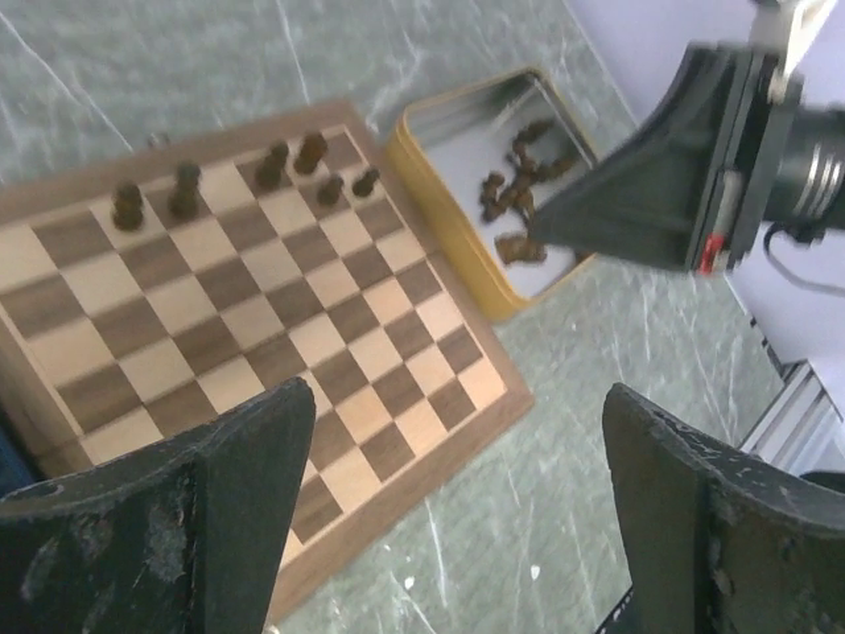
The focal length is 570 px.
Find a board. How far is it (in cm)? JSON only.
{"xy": [128, 329], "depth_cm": 32.5}
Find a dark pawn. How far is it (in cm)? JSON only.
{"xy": [128, 197], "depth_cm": 31.3}
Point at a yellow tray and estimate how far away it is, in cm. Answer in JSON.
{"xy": [458, 126], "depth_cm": 53.5}
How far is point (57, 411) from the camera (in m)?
0.30
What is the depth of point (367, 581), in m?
0.38
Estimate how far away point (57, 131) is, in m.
0.36
